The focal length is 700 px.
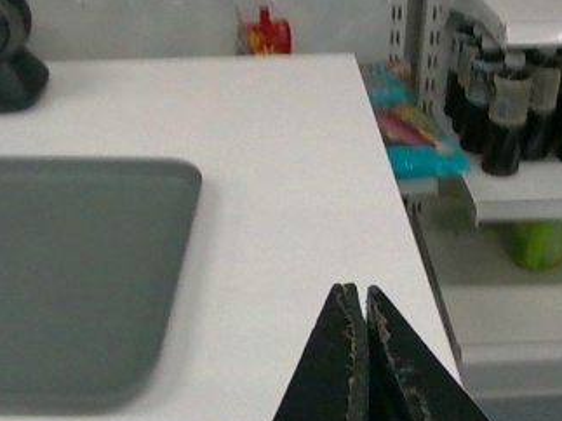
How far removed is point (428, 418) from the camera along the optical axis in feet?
0.248

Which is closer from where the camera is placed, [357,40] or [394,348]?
[394,348]

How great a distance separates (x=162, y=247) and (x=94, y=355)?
4.24 inches

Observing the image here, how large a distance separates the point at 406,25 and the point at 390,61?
7.4cm

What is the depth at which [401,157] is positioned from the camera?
3.342ft

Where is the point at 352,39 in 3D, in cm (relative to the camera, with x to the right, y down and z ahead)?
(13.3, -31.8, 126.5)

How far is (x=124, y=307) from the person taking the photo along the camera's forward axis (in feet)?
1.521

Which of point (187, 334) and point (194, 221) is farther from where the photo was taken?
point (194, 221)

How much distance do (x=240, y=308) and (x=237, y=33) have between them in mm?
868

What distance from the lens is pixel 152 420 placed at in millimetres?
396

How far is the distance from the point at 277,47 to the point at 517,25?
430 millimetres

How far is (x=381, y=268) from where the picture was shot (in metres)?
0.499

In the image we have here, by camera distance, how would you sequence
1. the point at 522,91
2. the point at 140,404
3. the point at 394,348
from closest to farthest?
1. the point at 394,348
2. the point at 140,404
3. the point at 522,91

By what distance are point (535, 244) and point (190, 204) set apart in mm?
906

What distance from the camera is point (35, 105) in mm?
715

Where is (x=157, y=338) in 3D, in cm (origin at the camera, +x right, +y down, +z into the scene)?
(-7.6, 7.8, 43.8)

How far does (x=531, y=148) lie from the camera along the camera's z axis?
45.34 inches

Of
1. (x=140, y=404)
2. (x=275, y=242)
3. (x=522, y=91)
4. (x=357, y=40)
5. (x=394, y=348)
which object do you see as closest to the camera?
(x=394, y=348)

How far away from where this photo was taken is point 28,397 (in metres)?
0.405

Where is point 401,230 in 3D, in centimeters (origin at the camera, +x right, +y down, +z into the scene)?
(9.2, 1.5, 53.6)

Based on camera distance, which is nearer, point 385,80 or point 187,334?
point 187,334

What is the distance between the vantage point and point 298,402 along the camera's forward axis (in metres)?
0.077

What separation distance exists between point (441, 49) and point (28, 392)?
3.446 feet
